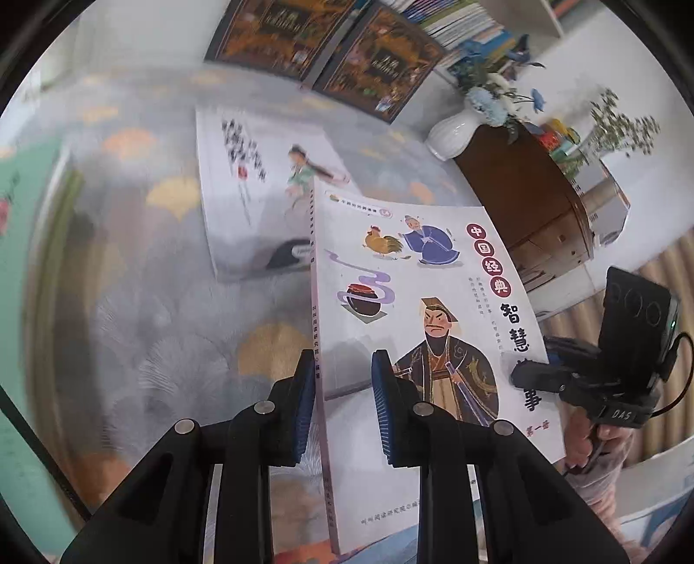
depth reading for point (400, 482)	10 centimetres.
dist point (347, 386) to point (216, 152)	23 centimetres.
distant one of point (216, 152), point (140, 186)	Point (216, 152).
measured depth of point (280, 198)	23 centimetres.
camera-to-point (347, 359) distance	13 centimetres.
